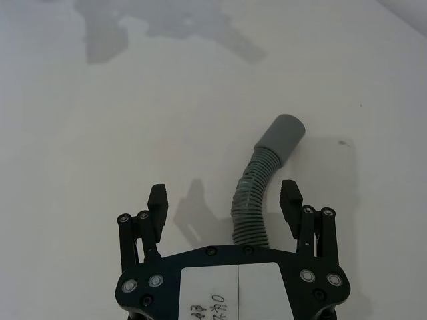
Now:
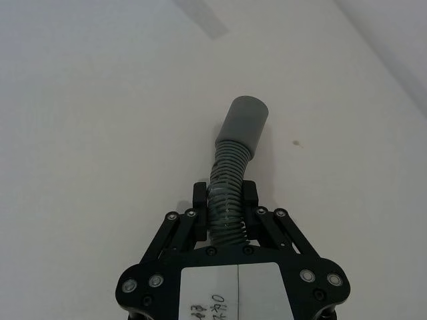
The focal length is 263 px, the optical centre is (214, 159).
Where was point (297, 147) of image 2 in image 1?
[343, 146]
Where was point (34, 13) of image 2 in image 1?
[115, 80]
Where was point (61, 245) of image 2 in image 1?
hidden
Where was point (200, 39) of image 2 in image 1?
[239, 69]
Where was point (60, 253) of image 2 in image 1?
hidden
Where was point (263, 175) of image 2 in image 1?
[310, 177]
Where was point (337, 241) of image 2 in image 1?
[395, 231]
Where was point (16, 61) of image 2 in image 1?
[107, 118]
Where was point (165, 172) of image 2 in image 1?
[222, 185]
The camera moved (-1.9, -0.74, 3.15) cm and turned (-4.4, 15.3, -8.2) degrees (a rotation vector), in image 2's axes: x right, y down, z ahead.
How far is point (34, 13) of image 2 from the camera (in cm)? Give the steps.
Match in image 1: (115, 80)
Lens distortion: small
Without the rotation = (115, 80) rotated by (4.4, -15.3, 8.2) degrees = (36, 22)
Shift in y = 22 − 13 = 9 px, too small to triangulate
Depth by eye ≈ 22.6 cm
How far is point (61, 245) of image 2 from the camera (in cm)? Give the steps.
Match in image 1: hidden, so can't triangulate
Depth by eye ≈ 16.1 cm
